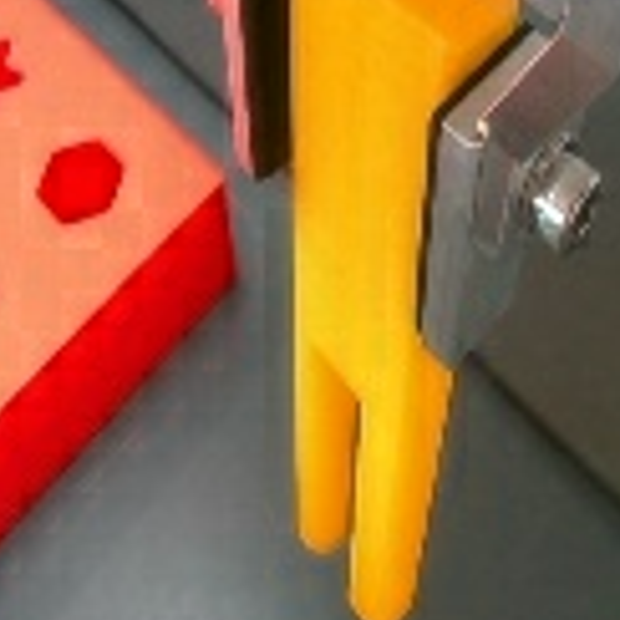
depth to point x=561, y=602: 294 millimetres
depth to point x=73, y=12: 450 millimetres
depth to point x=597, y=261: 304 millimetres
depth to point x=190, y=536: 311 millimetres
